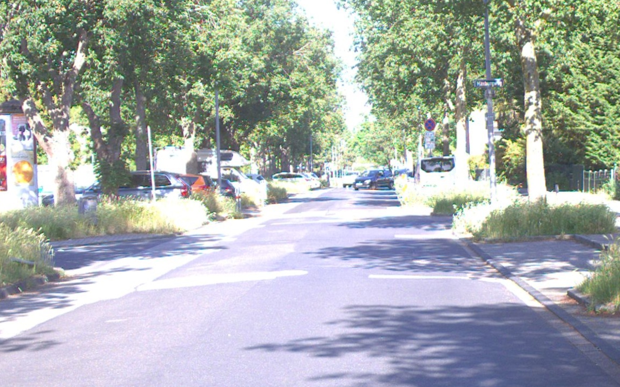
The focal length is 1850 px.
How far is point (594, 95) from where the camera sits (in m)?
75.2

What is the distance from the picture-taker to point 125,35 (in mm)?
50732

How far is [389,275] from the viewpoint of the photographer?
26239mm

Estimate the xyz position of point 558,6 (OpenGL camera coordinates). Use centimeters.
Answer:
(484, 362, -3594)

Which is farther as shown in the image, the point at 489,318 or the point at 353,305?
the point at 353,305

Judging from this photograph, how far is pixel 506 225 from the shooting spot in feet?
123

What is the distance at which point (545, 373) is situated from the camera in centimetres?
1382

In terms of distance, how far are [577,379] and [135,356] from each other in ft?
12.7

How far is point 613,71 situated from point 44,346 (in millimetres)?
60477

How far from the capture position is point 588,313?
1895 centimetres

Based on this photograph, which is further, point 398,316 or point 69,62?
point 69,62

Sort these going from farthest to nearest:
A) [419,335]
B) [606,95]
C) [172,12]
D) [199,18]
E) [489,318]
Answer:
[606,95]
[199,18]
[172,12]
[489,318]
[419,335]

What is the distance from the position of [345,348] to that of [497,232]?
22.6 metres

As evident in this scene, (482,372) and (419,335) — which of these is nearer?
(482,372)

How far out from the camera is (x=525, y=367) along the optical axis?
14.3 m

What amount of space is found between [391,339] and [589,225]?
789 inches

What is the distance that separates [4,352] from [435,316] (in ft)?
15.2

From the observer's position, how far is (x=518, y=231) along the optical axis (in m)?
36.7

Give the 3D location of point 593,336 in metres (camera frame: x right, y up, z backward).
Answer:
(2.57, -1.29, -16.77)

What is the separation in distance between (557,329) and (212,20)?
4176 centimetres

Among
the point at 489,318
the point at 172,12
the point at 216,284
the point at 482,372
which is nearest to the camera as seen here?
the point at 482,372

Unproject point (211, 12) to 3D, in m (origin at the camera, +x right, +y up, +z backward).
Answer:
(-3.06, 5.61, -57.84)

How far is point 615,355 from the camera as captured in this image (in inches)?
599
